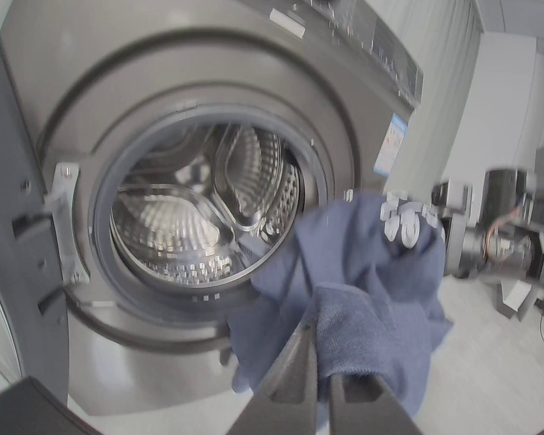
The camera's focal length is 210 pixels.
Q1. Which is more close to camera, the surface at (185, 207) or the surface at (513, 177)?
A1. That's the surface at (513, 177).

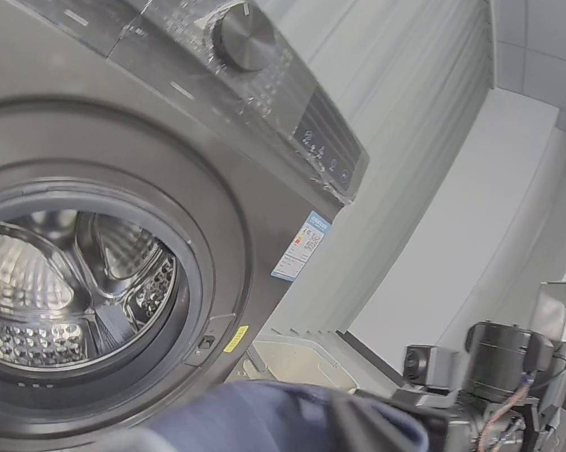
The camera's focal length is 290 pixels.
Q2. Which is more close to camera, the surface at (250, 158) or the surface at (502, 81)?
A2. That's the surface at (250, 158).

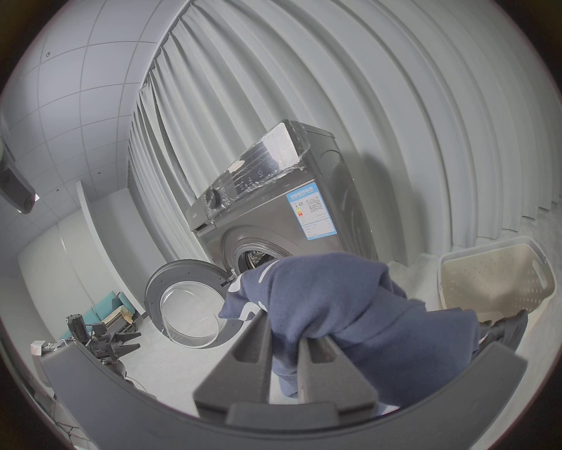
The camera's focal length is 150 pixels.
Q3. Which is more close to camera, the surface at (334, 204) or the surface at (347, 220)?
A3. That's the surface at (334, 204).

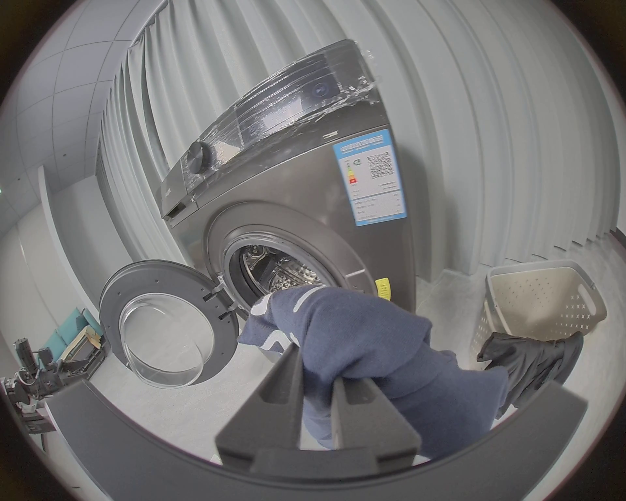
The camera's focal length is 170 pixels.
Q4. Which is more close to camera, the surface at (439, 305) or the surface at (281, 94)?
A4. That's the surface at (281, 94).

